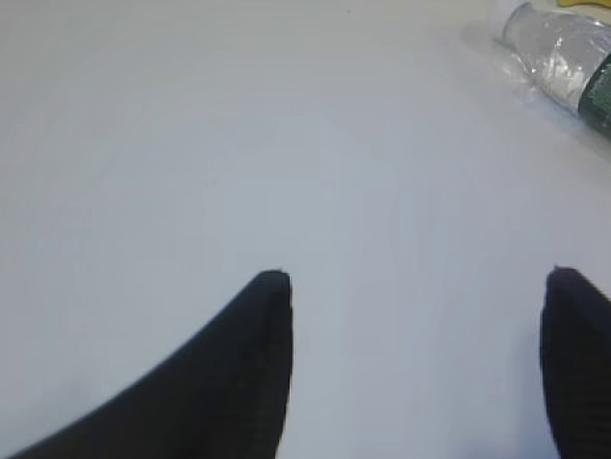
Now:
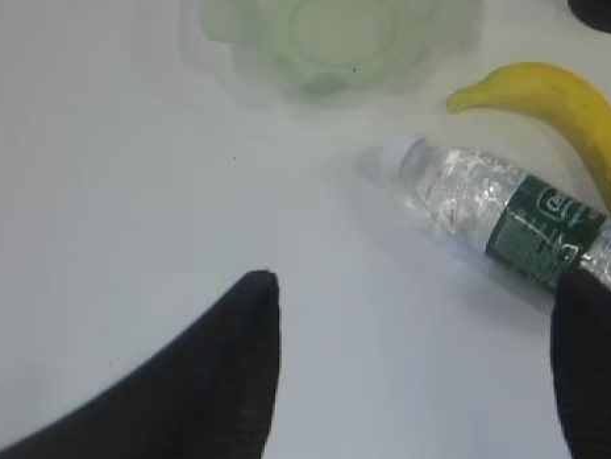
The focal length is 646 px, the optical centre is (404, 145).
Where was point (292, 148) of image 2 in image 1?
[402, 12]
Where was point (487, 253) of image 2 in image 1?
[581, 108]
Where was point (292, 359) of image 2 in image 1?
[375, 171]
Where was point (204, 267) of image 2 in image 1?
[307, 88]
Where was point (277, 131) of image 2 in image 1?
out of view
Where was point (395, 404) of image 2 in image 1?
[467, 222]
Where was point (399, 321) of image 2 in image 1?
[482, 159]
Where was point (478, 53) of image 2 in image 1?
out of view
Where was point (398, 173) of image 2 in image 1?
[502, 31]
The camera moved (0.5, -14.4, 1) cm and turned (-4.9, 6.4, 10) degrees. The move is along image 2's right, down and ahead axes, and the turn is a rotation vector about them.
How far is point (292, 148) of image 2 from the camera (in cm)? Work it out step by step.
Match in image 1: (402, 12)
Lens distortion: small
Corrected for the turn = (402, 12) rotated by (4.9, -6.4, -10) degrees = (300, -39)
Shift in y = -39 - 148 = -187 px
Pixels from centre = -39 - 145 = -184 px
Depth = (focal length * move down - pixels from centre * move ahead) / shift = (646 * (-14.4) - (-184) * 1) / (-187) = (-9302.4 - (-184)) / (-187) = -9118.4 / (-187) = 48.8 cm
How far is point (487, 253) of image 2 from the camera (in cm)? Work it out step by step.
Match in image 1: (581, 108)
Lens distortion: small
Corrected for the turn = (581, 108) rotated by (4.9, -6.4, -10) degrees = (493, 30)
Shift in y = 30 - 253 = -223 px
Pixels from centre = 30 - 145 = -115 px
Depth = (focal length * move down - pixels from centre * move ahead) / shift = (646 * (-14.4) - (-115) * 1) / (-223) = (-9302.4 - (-115)) / (-223) = -9187.4 / (-223) = 41.2 cm
